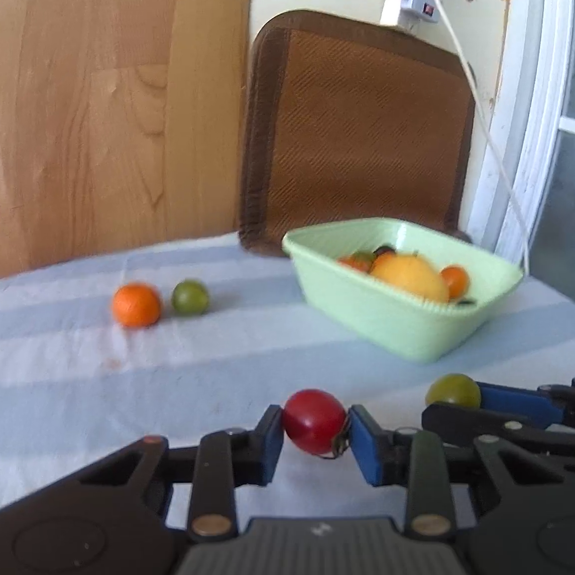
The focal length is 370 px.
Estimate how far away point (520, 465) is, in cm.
8.1
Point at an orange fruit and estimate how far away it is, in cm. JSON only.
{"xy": [137, 304], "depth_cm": 24.3}
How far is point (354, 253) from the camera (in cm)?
35.9
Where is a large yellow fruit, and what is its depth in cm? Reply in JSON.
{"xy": [411, 278], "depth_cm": 24.4}
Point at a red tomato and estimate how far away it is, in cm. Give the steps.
Position in the image: (313, 419)
Opposite edges: (283, 406), (340, 434)
Apparent size = sqrt((340 - 283)**2 + (434 - 406)**2) = 64 px
Actual size ~ 2.5 cm
Distance from the camera = focal length * actual size / apparent size = 370 * 2.5 / 64 = 14.5 cm
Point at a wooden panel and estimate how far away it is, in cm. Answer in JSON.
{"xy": [62, 124], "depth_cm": 28.6}
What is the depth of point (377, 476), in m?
0.10
